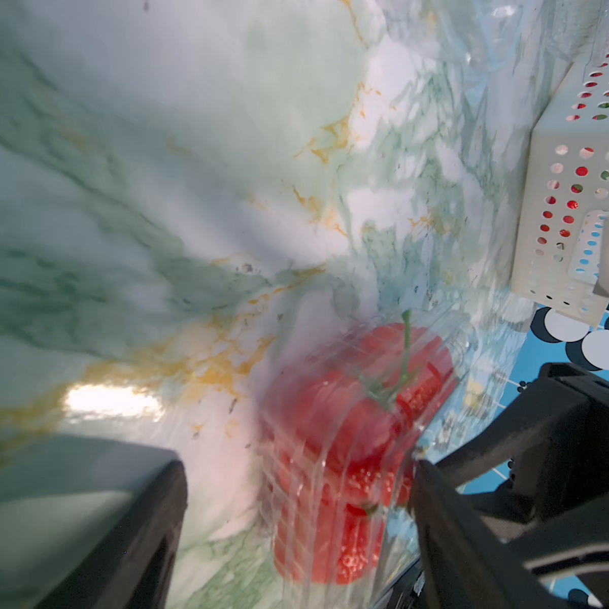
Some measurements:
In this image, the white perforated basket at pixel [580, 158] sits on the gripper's right.
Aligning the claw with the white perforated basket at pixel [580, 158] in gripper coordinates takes 8.4in right and 2.1in up.
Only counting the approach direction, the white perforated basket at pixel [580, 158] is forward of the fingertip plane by 8.0in.
